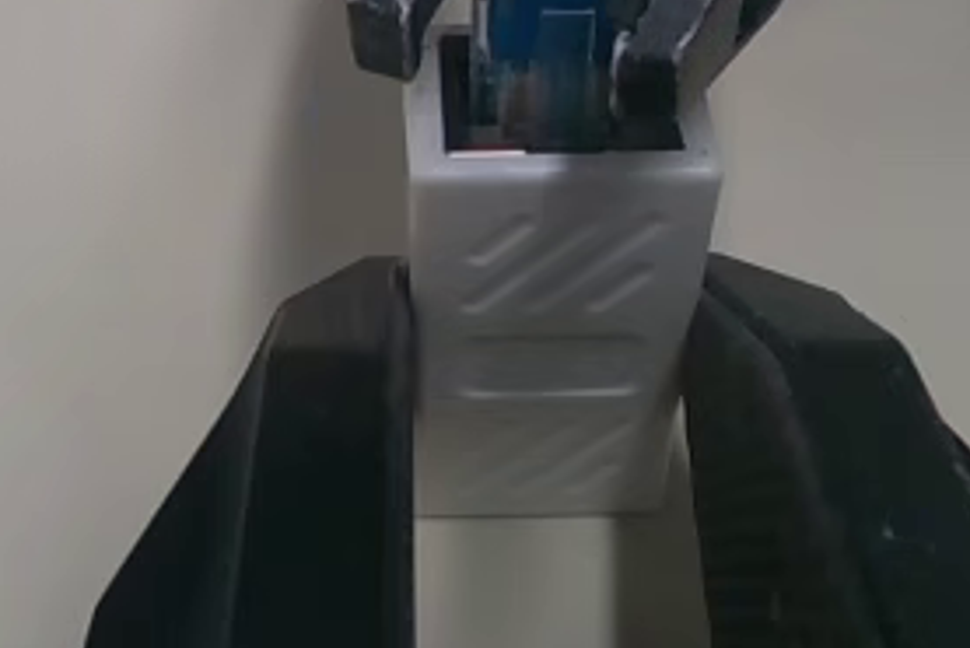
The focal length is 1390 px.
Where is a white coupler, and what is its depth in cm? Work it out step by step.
Pixel: (544, 331)
Endpoints: (414, 292), (698, 292)
Span in pixels = 698 - 414 = 284 px
Physical span ≈ 1.8 cm
Depth = focal length × physical span / span in pixels = 1390 × 1.8 / 284 = 8.8 cm
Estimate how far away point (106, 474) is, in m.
0.108
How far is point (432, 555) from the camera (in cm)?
10.5
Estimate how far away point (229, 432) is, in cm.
7.4
